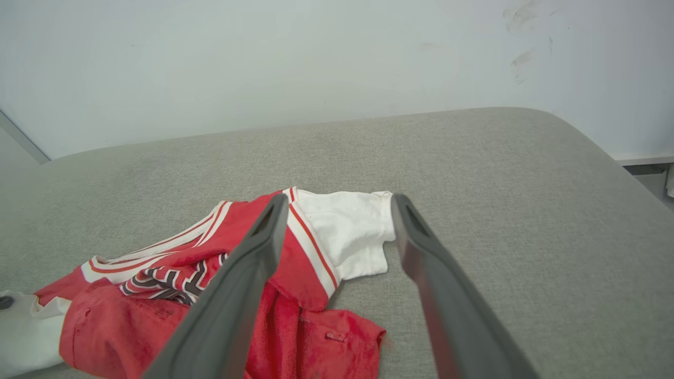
For the point at (x=218, y=247) and the point at (x=73, y=173), whose distance to the camera is larger?
Answer:
the point at (x=73, y=173)
Work out how far the point at (x=424, y=239) is from the camera's viewpoint.
Answer:
about 8.4 cm
Can you tell how far the point at (x=535, y=256) is from the camera?
Answer:
about 22.7 cm
Measure the point at (x=218, y=247) to the point at (x=469, y=51), straight line.
Answer:
about 59.5 cm
